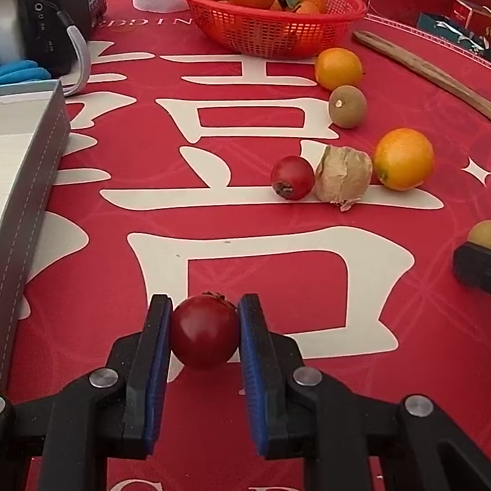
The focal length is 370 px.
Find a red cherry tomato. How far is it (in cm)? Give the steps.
Location: (204, 330)
Endpoints: (204, 292), (204, 369)
Size in the image = 369 - 292 = 77 px
Actual size ≈ 2.4 cm
Depth = focal length * actual size / size in the image = 370 * 2.4 / 77 = 11.5 cm
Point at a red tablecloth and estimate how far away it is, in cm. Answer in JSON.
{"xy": [450, 127], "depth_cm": 23.6}
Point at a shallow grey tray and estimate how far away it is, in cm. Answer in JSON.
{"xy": [18, 236], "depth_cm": 13.8}
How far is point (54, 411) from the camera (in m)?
0.066
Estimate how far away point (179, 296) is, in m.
0.148
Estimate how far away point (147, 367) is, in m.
0.084
